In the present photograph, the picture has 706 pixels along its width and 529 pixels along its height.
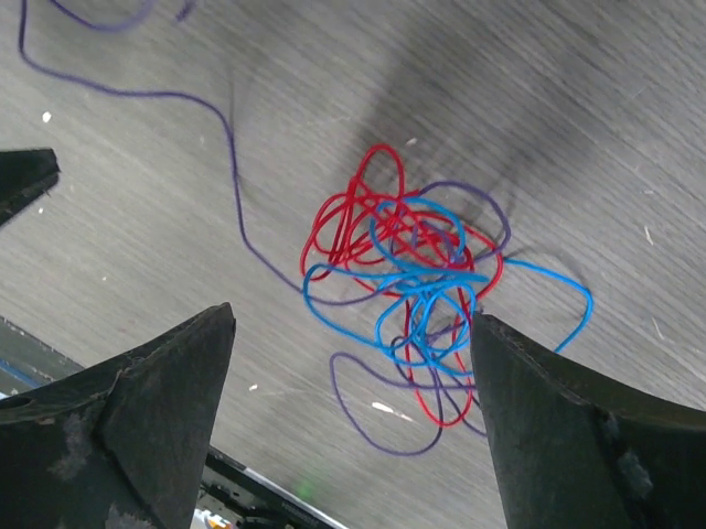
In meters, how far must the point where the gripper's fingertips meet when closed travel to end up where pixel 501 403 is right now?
0.053

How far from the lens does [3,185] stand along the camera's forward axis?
152mm

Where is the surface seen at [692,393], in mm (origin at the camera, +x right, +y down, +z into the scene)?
(155, 59, 214)

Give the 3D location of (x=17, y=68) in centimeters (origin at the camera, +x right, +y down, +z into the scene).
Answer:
(-15.1, -8.8, 21.4)

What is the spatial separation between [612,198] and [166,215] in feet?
0.659

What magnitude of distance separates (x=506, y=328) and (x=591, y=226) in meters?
0.084

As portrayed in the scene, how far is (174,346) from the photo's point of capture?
0.108 m

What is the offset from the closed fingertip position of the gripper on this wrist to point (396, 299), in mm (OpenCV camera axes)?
(22, -1, 81)

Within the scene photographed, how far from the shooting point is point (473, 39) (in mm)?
157

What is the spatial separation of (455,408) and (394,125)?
16.3 cm

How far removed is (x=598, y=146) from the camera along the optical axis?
0.540 ft

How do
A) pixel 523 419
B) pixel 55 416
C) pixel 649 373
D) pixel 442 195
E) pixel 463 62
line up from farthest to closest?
pixel 649 373 → pixel 442 195 → pixel 463 62 → pixel 523 419 → pixel 55 416

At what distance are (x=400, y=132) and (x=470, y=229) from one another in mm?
49

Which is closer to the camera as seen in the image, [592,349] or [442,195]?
[442,195]

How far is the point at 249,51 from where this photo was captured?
180mm

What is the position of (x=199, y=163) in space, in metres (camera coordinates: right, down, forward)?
(-0.070, -0.046, 0.216)

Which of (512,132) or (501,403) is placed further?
(512,132)

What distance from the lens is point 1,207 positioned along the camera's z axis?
0.148 metres

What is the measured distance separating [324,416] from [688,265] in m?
0.214

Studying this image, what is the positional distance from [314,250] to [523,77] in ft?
0.380

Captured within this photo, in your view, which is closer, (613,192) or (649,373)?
(613,192)

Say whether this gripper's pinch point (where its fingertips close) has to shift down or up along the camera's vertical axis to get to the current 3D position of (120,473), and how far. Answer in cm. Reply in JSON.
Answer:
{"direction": "down", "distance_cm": 1.8}

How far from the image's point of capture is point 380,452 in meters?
0.309

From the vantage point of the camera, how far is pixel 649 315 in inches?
7.76

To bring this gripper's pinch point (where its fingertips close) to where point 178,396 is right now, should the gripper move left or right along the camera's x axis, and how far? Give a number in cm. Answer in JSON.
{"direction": "left", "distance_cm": 3.8}

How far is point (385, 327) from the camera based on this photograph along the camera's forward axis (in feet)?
0.798

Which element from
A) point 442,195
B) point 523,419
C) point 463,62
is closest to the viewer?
point 523,419
